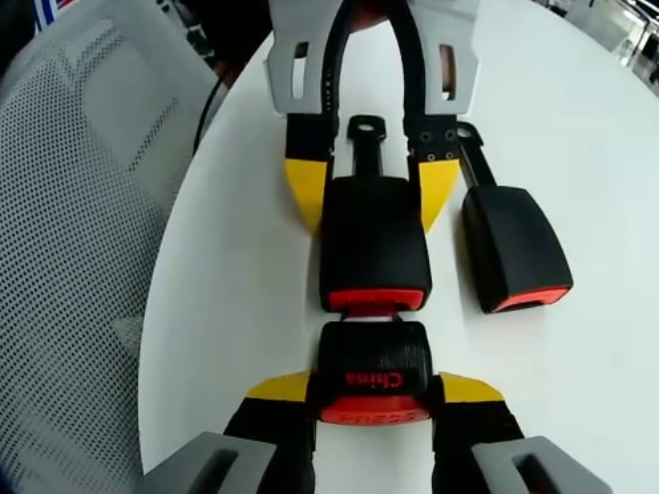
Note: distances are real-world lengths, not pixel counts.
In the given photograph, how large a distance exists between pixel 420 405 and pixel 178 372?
0.439 ft

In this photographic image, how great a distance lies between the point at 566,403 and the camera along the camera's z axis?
0.106 metres

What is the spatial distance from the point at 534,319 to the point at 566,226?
0.088m

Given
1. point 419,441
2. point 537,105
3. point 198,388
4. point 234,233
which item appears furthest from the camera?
point 537,105

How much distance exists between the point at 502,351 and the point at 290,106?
0.172 m

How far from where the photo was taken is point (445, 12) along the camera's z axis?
0.087 meters

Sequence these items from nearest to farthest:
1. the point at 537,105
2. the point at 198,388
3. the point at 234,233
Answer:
the point at 198,388 → the point at 234,233 → the point at 537,105

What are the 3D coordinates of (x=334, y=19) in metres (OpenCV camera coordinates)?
(-0.002, -0.100, 0.095)

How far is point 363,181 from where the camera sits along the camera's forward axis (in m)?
0.157

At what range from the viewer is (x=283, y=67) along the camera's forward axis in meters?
0.111

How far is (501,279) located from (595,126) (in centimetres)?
33.5

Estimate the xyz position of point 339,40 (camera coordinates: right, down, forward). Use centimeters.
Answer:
(0.1, -9.6, 10.6)

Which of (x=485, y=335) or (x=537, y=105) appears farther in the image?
(x=537, y=105)

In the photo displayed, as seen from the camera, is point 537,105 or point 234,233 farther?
point 537,105

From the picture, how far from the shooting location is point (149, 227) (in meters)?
0.200

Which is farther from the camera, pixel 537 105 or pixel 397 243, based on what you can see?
pixel 537 105

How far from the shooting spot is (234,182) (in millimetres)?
201

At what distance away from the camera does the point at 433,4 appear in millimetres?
84

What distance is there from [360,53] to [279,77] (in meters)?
0.248

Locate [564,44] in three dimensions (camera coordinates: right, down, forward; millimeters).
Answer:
(606, -552, 402)

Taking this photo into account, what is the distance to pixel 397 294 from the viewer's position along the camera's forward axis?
123 millimetres

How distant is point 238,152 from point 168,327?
145 millimetres

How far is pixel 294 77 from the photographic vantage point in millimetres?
118
